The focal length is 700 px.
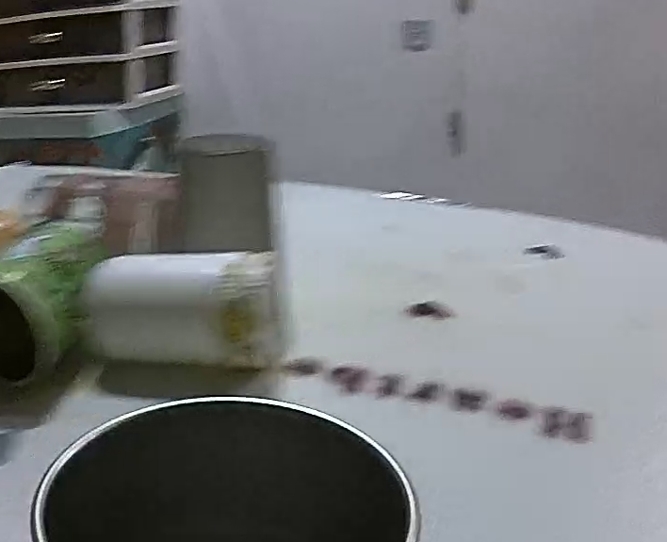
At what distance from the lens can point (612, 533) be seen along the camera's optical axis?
0.288m

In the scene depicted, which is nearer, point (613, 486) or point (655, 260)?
point (613, 486)

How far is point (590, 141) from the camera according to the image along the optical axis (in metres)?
1.227

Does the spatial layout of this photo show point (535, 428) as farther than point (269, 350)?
No

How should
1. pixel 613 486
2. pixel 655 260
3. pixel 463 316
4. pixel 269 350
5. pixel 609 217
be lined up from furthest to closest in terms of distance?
pixel 609 217
pixel 655 260
pixel 463 316
pixel 269 350
pixel 613 486

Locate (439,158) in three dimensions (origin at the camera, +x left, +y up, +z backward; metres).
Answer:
(-0.205, 0.217, -1.329)

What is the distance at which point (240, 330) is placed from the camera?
0.374 m

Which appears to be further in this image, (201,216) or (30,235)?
(201,216)

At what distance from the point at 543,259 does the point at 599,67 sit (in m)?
0.756

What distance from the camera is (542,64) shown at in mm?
1211

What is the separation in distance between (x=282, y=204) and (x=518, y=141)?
0.725 m

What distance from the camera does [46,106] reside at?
49.80 inches

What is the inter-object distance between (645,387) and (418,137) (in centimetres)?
97.6

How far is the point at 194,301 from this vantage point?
14.80 inches

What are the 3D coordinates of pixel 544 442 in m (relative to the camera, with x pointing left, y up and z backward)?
(-0.112, -0.086, -0.350)

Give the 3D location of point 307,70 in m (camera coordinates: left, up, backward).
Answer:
(0.042, 0.395, -1.343)

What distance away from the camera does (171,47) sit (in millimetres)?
1363

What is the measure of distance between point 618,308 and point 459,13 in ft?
2.866

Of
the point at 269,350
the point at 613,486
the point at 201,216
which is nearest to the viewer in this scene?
the point at 613,486

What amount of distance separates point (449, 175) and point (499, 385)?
3.194ft

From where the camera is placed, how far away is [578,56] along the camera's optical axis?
1.182 meters

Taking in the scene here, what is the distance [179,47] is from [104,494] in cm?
137.9

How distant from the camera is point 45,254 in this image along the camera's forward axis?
0.383 meters
